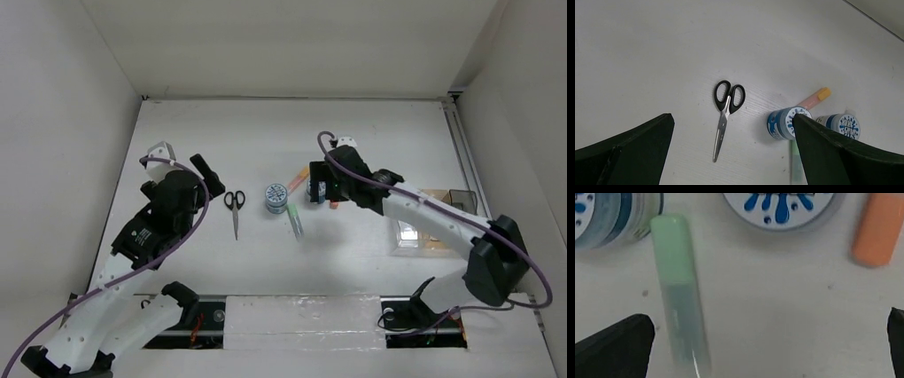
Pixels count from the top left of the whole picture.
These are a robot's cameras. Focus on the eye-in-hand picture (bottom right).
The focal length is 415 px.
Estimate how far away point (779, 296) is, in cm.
27.2
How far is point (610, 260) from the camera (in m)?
0.289
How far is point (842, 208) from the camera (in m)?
0.257
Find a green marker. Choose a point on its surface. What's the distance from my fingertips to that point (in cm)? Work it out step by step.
Where the fingertips would meet: at (769, 321), depth ≈ 14.9 cm
Green marker: at (679, 290), depth ≈ 27.5 cm
Ahead = object depth - fingertip depth = 27.5 - 14.9 = 12.6 cm
Right of the fingertips ≈ -6.4 cm
Down from the fingertips ≈ -0.4 cm
Distance = √(ahead² + right² + down²) = √(12.6² + (-6.4)² + (-0.4)²) = 14.1 cm
